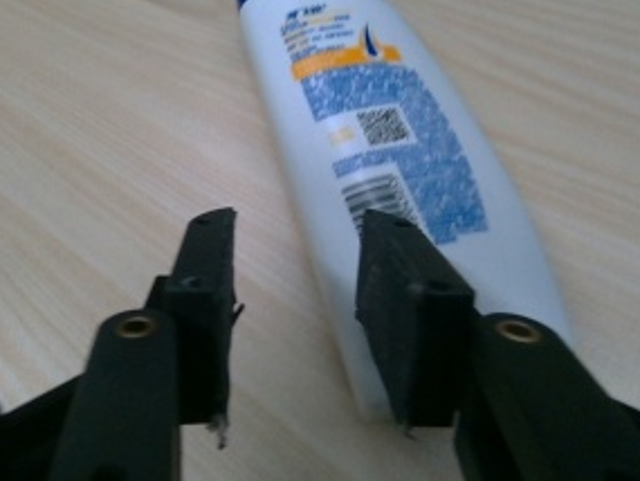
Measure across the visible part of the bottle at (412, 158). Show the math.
Actual size ~ 5.8 cm
Endpoints: (295, 196), (483, 136)
Apparent size = sqrt((483 - 295)**2 + (196 - 136)**2) = 197 px
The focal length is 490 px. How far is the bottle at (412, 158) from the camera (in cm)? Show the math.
Depth = focal length * actual size / apparent size = 490 * 5.8 / 197 = 14.4 cm
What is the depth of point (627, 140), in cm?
16.2
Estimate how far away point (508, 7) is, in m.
0.201
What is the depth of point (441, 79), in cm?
15.3
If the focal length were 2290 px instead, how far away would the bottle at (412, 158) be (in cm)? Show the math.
Depth = focal length * actual size / apparent size = 2290 * 5.8 / 197 = 67.4 cm
